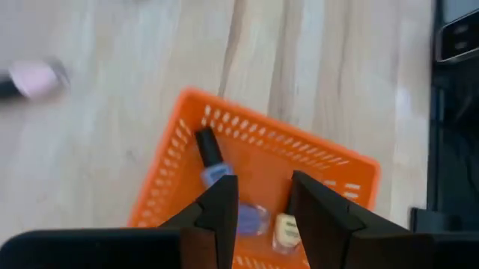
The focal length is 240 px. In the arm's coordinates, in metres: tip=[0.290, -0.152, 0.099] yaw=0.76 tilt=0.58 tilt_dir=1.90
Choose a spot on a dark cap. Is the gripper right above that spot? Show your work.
Dark cap: pixel (213, 162)
Where the gripper would land: (222, 179)
Offset right in the image ≈ -0.011 m
Offset up in the image ≈ 0.013 m
Image right, in the arm's axes = (cos(yaw), sin(yaw)) = (cos(0.76), sin(0.76)) = (0.725, 0.689)
Image up, in the arm's axes = (-sin(yaw), cos(yaw)) = (-0.689, 0.725)
Move = offset right × image right + offset up × image up = -0.011 × (0.725, 0.689) + 0.013 × (-0.689, 0.725) = (-0.017, 0.002) m
New position = tip + move = (0.290, -0.152) + (-0.017, 0.002) = (0.273, -0.150) m
Distance to move = √((-0.017)² + 0.002²) = 0.017 m
Lined up (within 0.02 m)? 0.017 < 0.02, so yes
